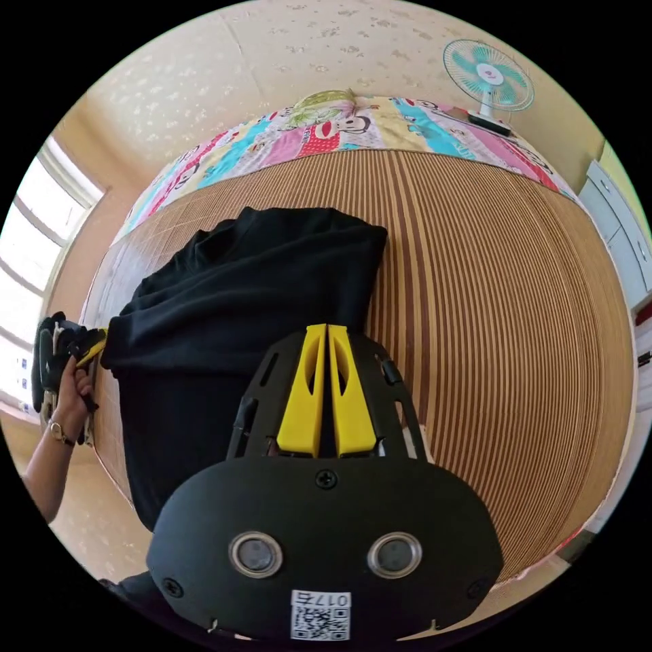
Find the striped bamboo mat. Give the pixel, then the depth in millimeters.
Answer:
(490, 327), 143 millimeters

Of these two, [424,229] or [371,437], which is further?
[424,229]

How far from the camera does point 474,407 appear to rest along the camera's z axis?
5.04 inches

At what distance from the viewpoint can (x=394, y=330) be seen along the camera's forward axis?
158 mm

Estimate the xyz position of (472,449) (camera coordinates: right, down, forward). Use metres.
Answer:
(0.130, 0.102, 0.119)

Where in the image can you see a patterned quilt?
(327, 128)

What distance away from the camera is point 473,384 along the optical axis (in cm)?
13.3

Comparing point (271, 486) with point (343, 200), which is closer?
point (271, 486)

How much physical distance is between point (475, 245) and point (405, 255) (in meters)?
0.095

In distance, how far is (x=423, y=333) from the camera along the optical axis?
0.153 m

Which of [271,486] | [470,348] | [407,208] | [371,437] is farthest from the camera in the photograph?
[407,208]

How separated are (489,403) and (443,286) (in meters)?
0.118

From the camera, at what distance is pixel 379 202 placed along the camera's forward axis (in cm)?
20.5

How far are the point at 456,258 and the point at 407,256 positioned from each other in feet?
0.189

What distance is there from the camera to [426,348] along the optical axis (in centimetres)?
14.9

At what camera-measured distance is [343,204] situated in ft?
0.698

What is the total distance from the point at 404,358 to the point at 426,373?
22mm

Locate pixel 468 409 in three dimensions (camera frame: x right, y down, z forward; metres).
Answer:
(0.125, 0.065, 0.129)

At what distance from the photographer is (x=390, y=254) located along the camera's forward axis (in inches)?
7.06

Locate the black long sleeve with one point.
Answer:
(230, 318)
